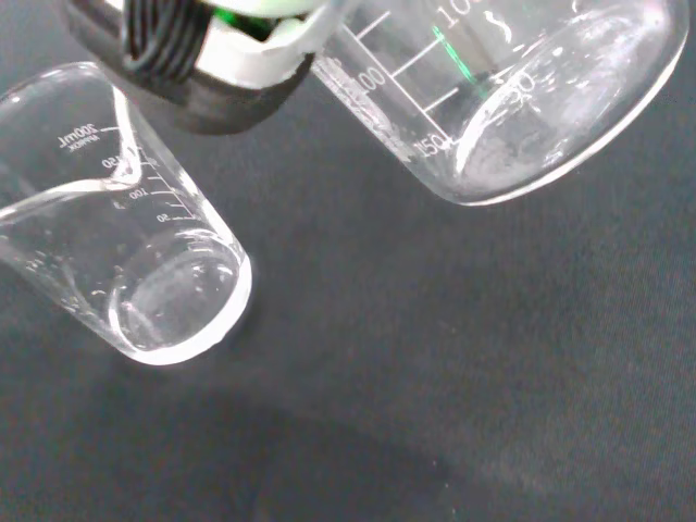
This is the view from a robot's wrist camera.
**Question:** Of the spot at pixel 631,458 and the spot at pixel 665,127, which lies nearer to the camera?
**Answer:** the spot at pixel 631,458

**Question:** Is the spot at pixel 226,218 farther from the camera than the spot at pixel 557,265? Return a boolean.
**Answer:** true

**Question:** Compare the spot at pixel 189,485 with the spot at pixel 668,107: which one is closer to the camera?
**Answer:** the spot at pixel 189,485

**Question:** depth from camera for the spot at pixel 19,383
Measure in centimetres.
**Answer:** around 28.1 cm

